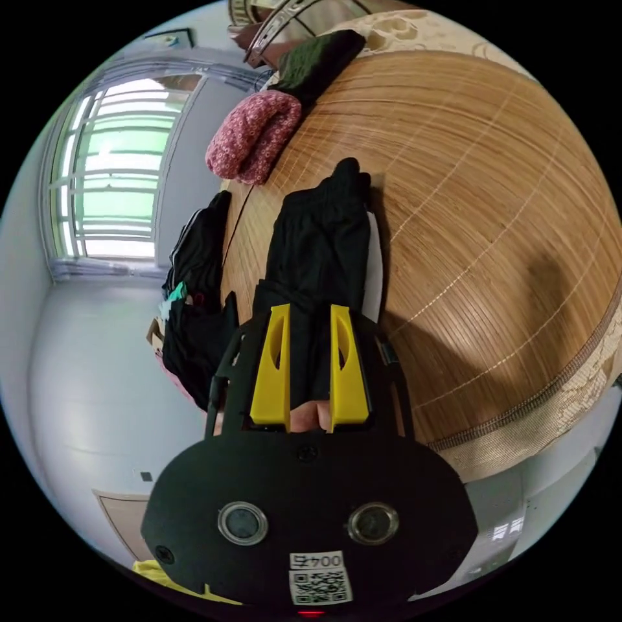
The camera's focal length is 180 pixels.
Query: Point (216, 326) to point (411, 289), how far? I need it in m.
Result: It's about 0.554 m.
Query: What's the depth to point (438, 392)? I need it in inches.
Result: I'd say 3.9 in.
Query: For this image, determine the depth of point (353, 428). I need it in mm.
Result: Around 59 mm.
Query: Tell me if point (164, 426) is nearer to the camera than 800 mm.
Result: no
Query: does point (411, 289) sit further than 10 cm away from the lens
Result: yes
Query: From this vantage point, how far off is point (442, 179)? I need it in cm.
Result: Close to 9.2 cm.
